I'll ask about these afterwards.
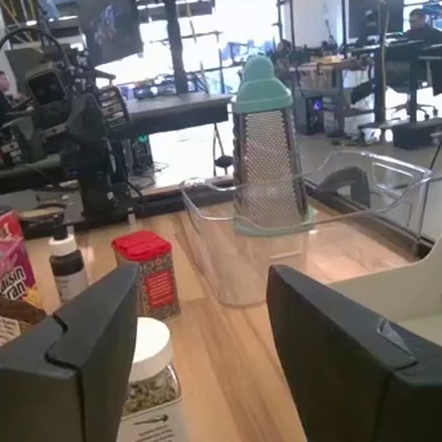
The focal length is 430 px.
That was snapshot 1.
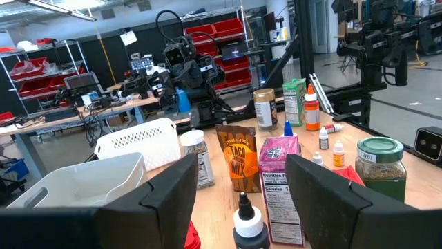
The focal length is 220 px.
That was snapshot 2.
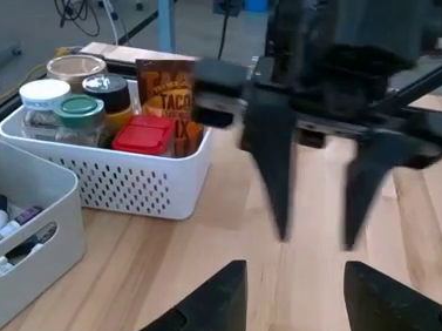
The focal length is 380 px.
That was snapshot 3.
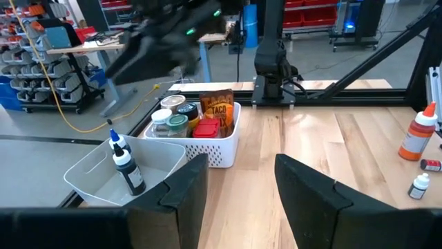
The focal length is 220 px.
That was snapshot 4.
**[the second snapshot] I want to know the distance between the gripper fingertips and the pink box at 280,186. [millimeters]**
The gap is 158 mm.

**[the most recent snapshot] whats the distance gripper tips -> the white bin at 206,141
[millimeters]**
About 324 mm from the white bin at 206,141.

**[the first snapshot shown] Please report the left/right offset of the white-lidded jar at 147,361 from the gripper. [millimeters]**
For the white-lidded jar at 147,361: 23 mm left.

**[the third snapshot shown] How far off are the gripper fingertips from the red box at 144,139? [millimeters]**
My estimate: 299 mm.

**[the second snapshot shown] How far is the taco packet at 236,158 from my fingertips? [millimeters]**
281 mm from the fingertips.

